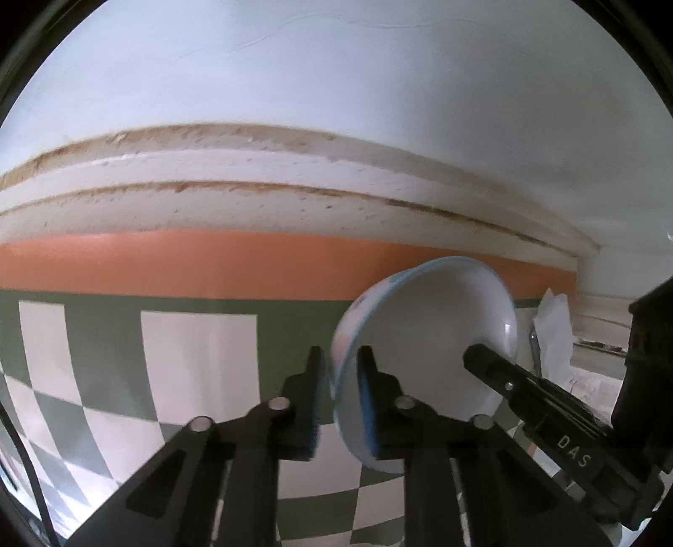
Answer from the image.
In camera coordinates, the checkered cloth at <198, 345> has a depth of 14.3 cm.
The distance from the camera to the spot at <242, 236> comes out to 14.8 cm.
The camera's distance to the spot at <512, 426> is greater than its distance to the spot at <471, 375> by 9.4 cm.
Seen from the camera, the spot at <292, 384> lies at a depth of 8.8 cm.
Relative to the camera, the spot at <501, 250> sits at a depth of 21.3 cm.
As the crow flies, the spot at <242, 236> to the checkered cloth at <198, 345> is 7.5 cm.
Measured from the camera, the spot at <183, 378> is 14.0 cm away.
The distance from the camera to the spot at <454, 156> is 12.9 cm.
